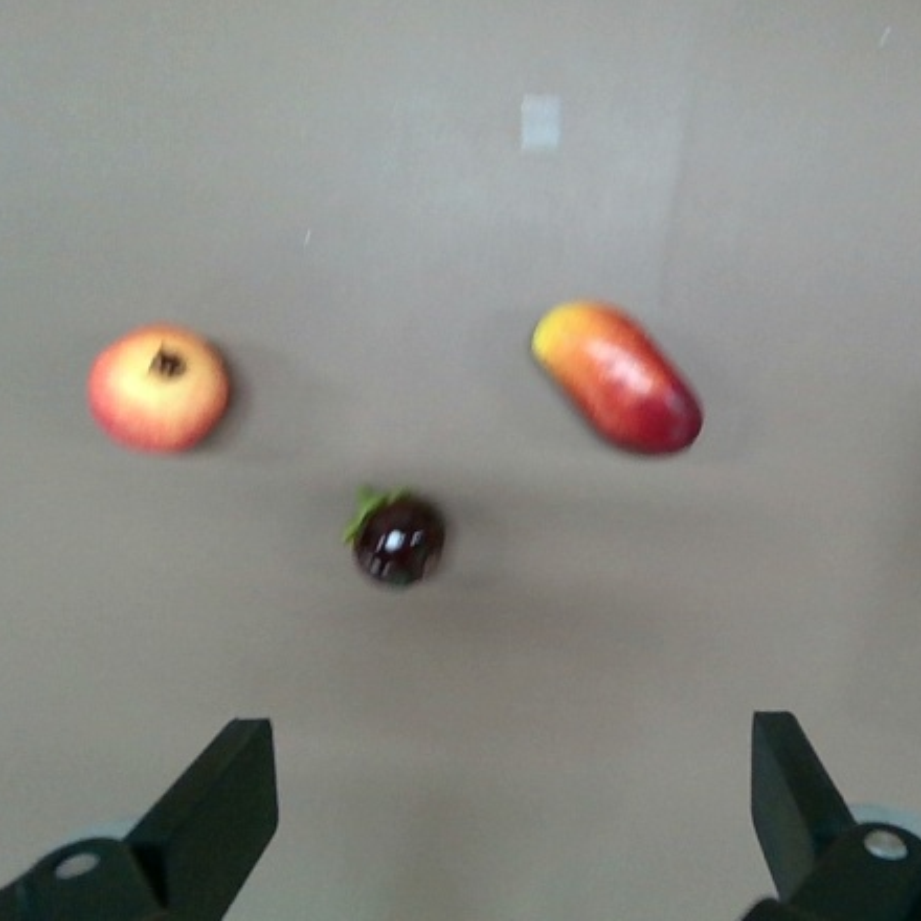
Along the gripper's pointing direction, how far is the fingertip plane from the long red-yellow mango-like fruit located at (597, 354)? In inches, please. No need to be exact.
Approx. 13 inches
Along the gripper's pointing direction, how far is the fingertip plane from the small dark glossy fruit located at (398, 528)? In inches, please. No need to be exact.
Approx. 14 inches
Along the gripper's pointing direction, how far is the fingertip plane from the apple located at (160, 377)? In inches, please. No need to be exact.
Approx. 12 inches
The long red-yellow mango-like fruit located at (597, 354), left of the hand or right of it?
Right
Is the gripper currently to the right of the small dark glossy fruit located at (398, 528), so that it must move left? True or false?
True
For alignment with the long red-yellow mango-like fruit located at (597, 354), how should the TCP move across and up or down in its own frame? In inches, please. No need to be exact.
Right: 1 inch, then up: 3 inches
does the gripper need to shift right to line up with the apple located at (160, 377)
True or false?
False
